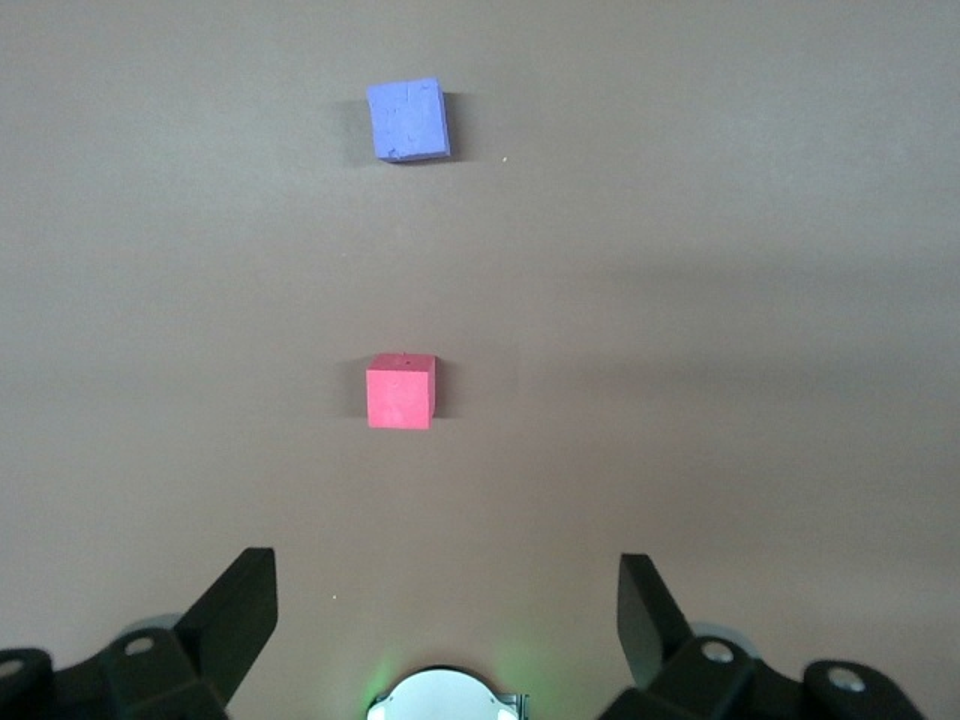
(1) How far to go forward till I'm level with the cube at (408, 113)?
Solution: 35.2cm
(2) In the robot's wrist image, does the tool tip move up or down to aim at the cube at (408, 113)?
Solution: Up
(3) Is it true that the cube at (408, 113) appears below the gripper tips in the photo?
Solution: No
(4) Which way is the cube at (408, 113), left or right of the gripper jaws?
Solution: Left
